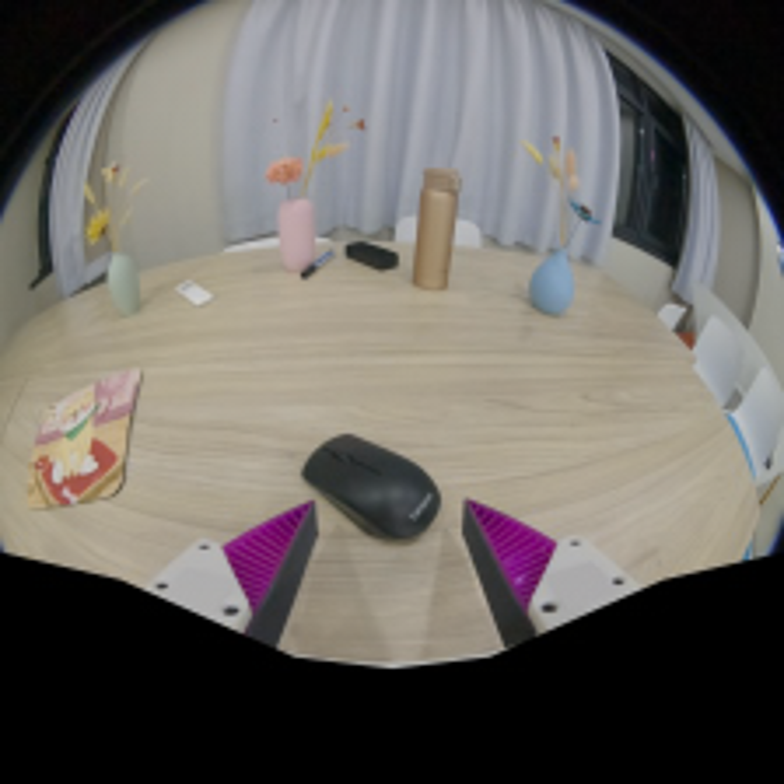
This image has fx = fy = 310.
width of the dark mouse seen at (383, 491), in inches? I'd say 2.2 in.
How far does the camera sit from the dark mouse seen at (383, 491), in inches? Estimated at 7.8 in.
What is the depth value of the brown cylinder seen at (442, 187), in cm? It's about 39.4 cm away.
